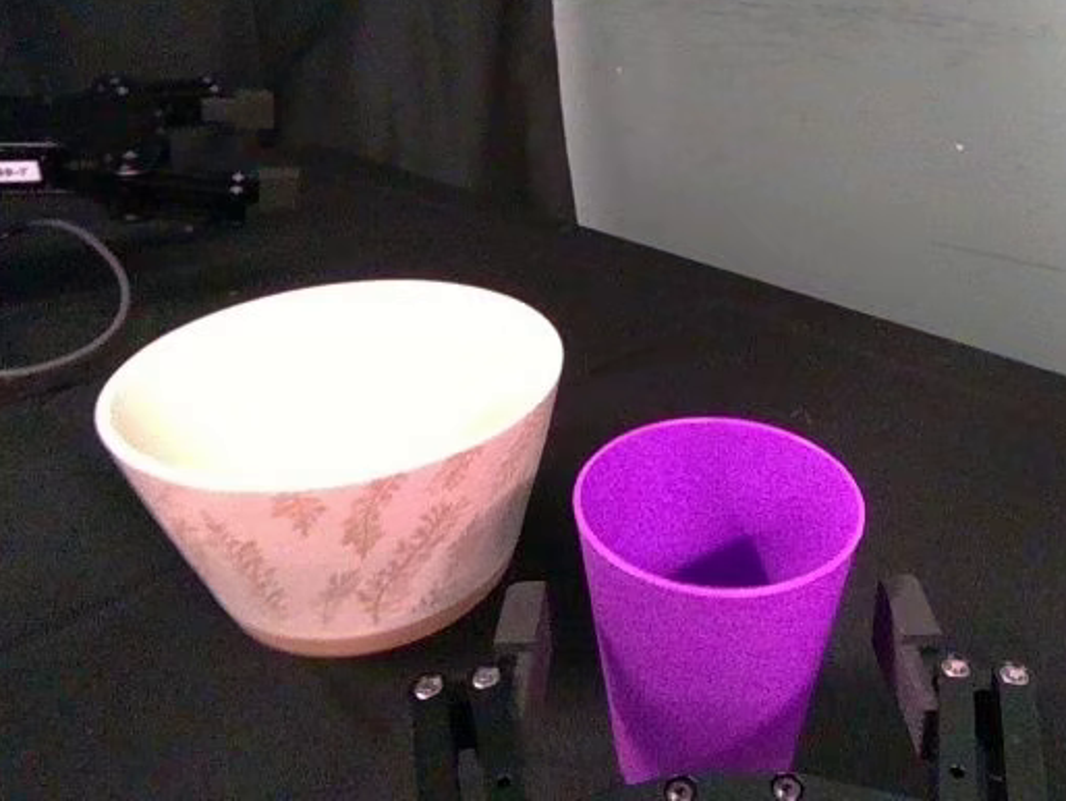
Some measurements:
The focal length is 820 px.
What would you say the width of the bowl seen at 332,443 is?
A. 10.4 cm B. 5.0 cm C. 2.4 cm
A
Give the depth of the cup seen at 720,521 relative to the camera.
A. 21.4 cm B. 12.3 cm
A
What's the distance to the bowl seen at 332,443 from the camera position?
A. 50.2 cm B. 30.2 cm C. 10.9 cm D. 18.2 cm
B
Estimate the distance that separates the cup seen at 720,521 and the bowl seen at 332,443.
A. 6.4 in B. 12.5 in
A
